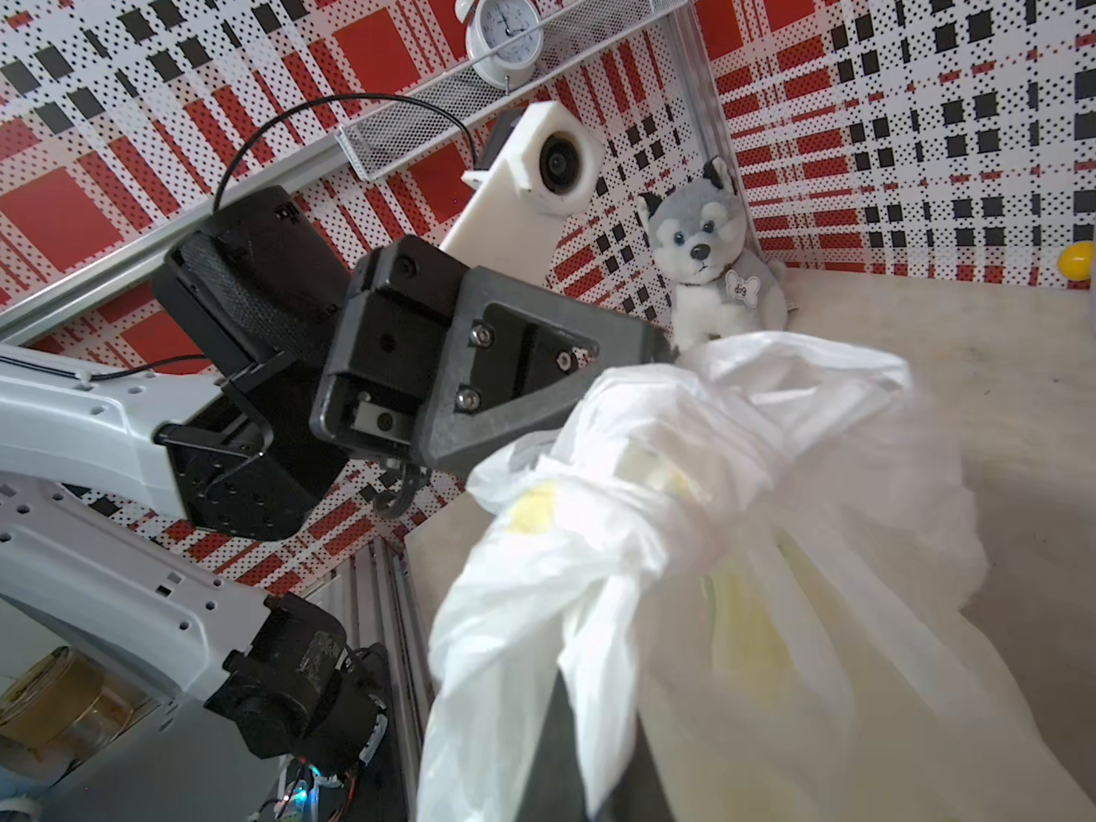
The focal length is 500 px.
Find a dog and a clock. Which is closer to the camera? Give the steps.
Dog: at (726, 292), depth ≈ 60.4 cm
Clock: at (500, 17), depth ≈ 54.0 cm
Depths: 54.0 < 60.4
Answer: clock
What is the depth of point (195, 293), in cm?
20.9
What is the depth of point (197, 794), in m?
0.500
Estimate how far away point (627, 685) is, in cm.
7.0
